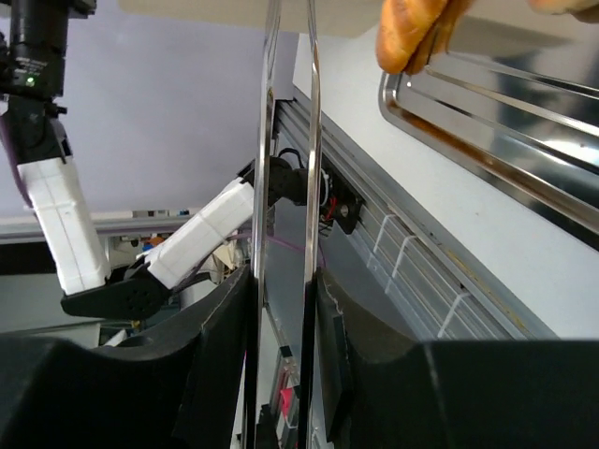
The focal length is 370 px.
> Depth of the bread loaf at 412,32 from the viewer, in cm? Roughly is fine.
38 centimetres or so.
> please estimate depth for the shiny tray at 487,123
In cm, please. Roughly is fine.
It's roughly 33 centimetres from the lens.
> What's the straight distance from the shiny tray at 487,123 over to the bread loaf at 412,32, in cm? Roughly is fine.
The distance is about 13 centimetres.
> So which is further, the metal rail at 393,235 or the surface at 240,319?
The metal rail at 393,235 is further away.
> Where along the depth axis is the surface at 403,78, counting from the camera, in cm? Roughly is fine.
43 centimetres or so.
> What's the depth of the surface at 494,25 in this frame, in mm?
Depth: 311 millimetres.
